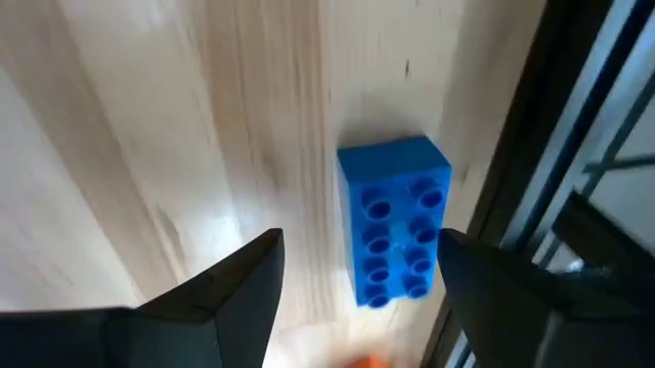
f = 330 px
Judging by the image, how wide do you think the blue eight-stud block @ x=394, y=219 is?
31 mm
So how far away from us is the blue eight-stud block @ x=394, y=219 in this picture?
106 mm
